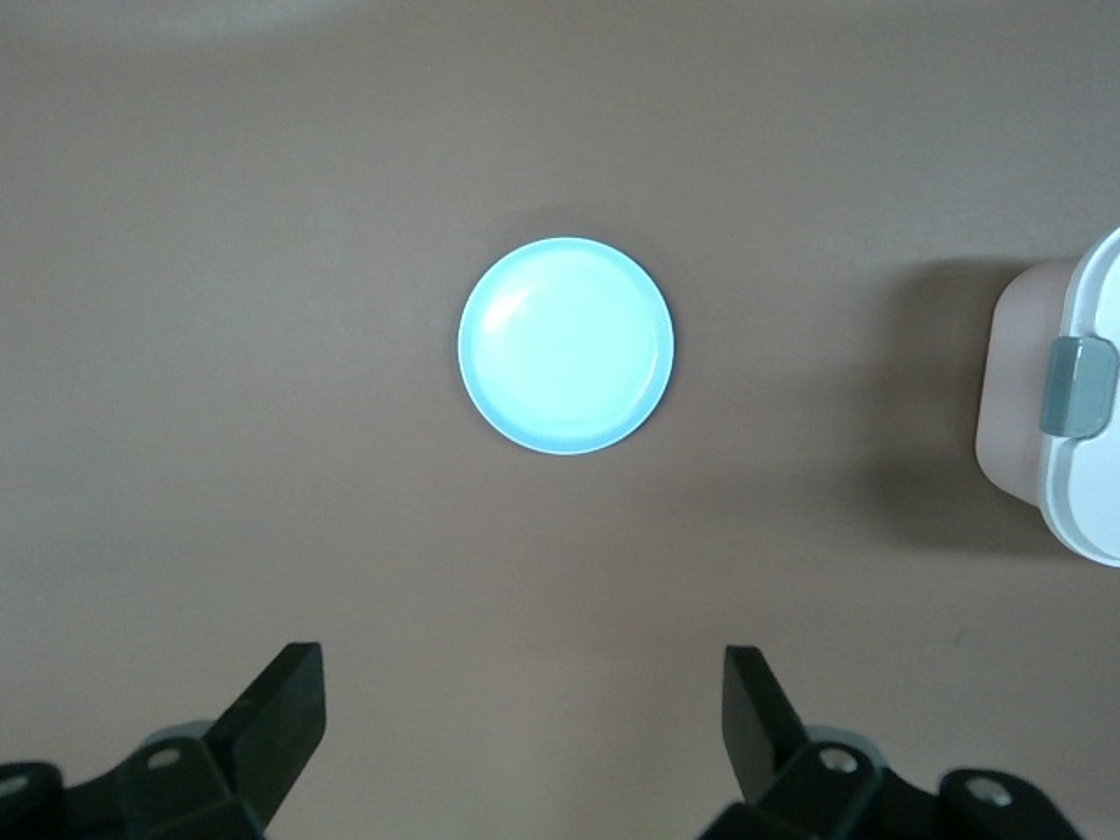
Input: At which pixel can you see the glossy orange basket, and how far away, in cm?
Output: This photo doesn't show any glossy orange basket.
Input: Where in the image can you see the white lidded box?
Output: <1071, 412>
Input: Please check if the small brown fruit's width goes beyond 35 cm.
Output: I can't answer that: there isn't a small brown fruit in the photo.
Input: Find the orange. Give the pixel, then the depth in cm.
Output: I don't see any orange in this image.
